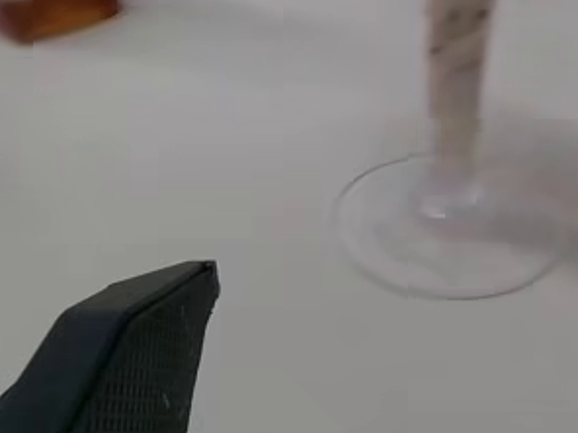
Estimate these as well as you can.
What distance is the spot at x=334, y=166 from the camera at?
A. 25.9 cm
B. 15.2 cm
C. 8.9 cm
A
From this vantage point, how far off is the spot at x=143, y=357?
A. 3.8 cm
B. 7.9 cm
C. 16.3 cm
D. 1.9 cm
B
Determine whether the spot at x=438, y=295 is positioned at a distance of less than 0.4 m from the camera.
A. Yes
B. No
A
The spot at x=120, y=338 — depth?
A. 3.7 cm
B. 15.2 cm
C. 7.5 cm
C
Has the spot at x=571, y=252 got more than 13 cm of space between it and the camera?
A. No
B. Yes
B
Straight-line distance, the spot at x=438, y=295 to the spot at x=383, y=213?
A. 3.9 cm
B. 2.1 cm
A
